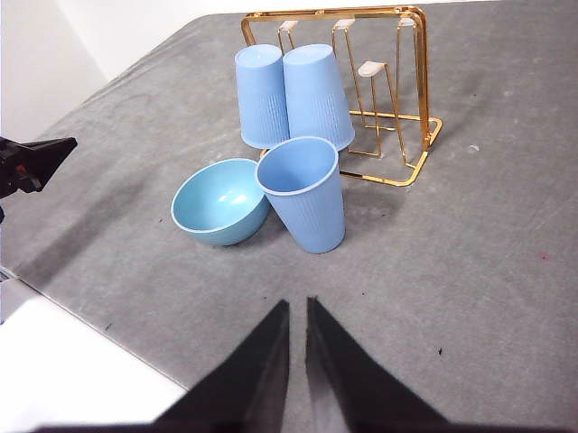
Prompt: What's the end-to-end length of the cup near (298, 171)?
Response: From one end to the other, the cup near (298, 171) is roughly 12.1 cm.

Prompt: Which object has the greater depth, the cup near (298, 171) or the bowl?
Response: Of the cup near (298, 171) and the bowl, the one sitting further away is the bowl.

Prompt: Give an estimate of the distance between the cup near (298, 171) and the bowl near (219, 205).
Response: The distance separating the cup near (298, 171) and the bowl near (219, 205) is roughly 14.0 cm.

